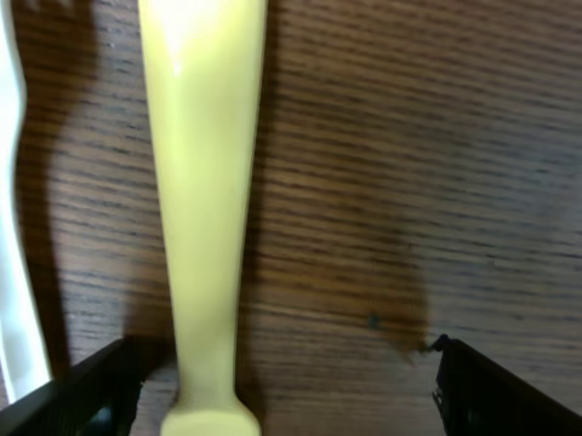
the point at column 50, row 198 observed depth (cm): 8.4
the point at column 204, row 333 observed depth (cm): 8.7
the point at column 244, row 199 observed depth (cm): 8.0
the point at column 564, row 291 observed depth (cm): 10.0
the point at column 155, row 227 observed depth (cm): 8.7
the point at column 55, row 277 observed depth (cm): 8.9
